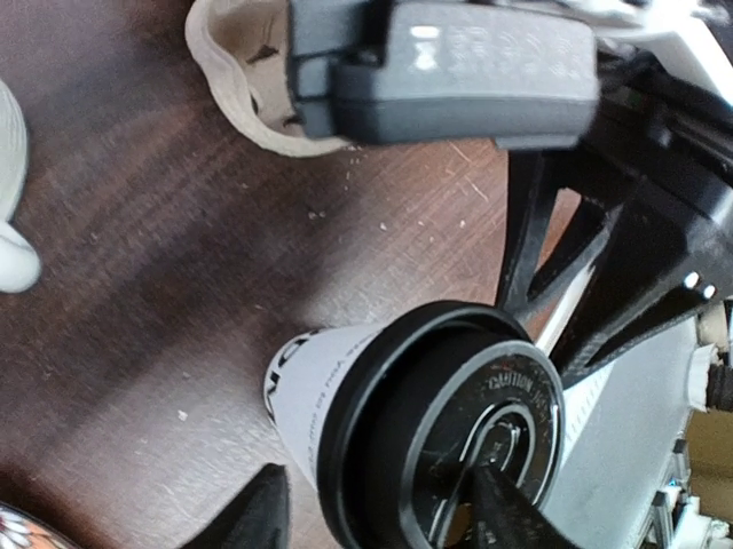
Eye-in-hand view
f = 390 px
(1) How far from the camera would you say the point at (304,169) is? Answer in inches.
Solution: ~7.8 in
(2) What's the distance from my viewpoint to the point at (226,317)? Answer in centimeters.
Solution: ~17.5 cm
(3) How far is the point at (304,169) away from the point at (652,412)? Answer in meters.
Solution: ~0.564 m
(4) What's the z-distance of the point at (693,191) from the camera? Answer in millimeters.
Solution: ~61 mm
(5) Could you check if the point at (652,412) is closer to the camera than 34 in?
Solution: yes
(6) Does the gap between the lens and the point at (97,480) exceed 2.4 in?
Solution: yes
